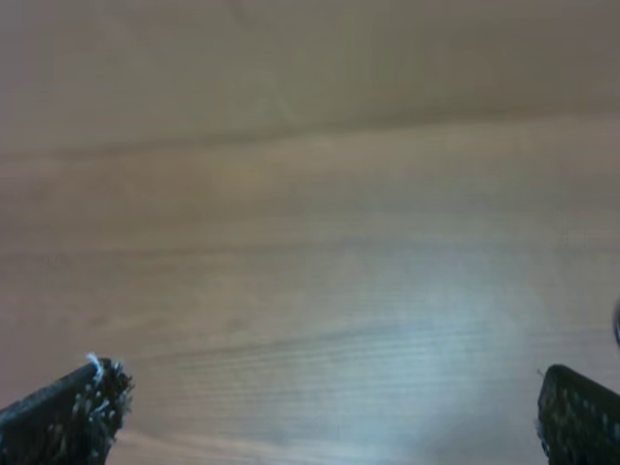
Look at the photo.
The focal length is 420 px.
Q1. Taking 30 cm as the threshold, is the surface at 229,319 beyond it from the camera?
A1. Yes.

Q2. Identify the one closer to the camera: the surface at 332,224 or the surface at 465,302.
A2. The surface at 465,302.

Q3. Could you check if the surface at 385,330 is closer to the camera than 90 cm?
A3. Yes.

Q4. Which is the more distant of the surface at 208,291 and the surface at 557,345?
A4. The surface at 208,291.

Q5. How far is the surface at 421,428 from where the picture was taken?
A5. Around 39.0 cm.

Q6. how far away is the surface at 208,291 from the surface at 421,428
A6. Around 28.0 cm.

